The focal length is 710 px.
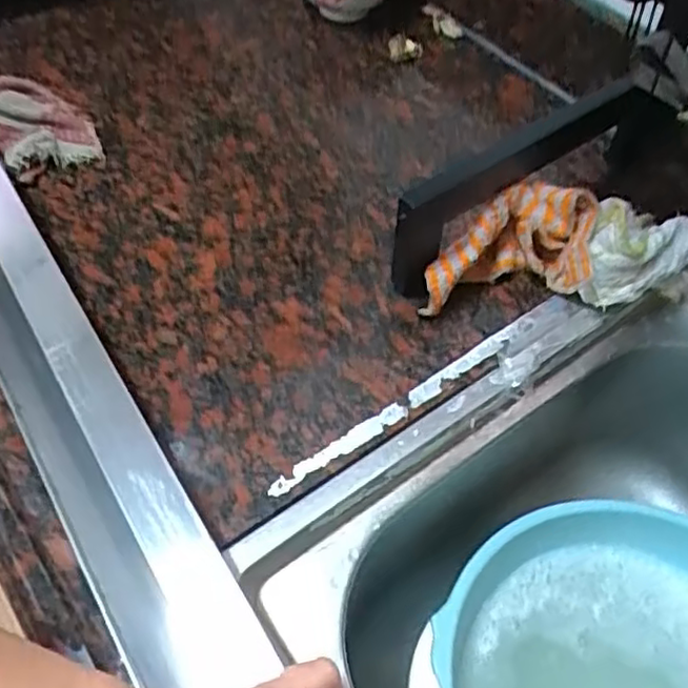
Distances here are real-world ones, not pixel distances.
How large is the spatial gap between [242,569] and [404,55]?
0.521 m

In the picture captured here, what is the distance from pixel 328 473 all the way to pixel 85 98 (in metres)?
0.399

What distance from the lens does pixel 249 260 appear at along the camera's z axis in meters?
0.519

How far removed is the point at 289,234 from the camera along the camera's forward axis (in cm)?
54.1

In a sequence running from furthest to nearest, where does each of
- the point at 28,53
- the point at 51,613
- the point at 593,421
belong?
the point at 28,53 > the point at 593,421 > the point at 51,613

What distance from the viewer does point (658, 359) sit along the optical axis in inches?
20.20

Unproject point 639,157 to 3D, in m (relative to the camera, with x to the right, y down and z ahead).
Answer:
(0.240, -0.152, 0.582)

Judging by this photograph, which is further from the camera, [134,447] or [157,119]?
[157,119]

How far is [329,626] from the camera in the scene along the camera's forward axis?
0.392 m

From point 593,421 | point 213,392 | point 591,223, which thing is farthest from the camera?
point 593,421

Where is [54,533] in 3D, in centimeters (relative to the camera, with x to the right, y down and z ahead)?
(-16.1, 10.5, 39.5)

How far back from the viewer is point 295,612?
0.390 metres

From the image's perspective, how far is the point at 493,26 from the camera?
2.341ft

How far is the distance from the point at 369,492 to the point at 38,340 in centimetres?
22.9

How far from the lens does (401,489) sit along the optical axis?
42.9 centimetres

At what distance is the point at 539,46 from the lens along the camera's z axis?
656 millimetres

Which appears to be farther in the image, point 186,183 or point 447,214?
point 186,183

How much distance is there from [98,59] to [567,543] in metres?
0.560

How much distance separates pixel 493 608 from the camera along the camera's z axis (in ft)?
1.670

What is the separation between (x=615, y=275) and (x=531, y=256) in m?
0.058

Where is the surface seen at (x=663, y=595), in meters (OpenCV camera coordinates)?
(0.236, 0.186, 0.524)

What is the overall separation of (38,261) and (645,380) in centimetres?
43.9

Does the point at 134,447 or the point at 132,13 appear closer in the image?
the point at 134,447
